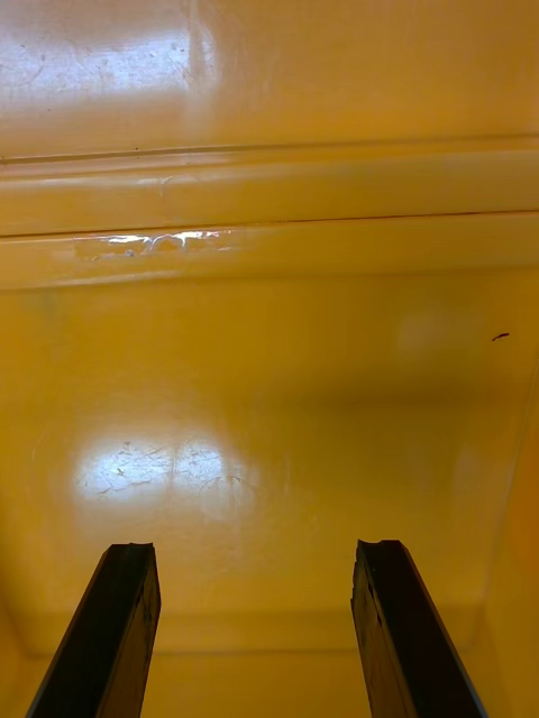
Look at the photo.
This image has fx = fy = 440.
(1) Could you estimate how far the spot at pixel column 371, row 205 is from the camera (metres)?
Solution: Around 0.175 m
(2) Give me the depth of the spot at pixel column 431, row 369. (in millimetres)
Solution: Around 205 mm
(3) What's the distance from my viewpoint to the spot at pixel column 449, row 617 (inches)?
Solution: Around 10.8 in
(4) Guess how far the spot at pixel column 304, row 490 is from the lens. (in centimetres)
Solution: Around 23.5 cm
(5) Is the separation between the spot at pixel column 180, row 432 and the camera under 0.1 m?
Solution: Nope
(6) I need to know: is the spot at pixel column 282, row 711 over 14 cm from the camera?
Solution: Yep
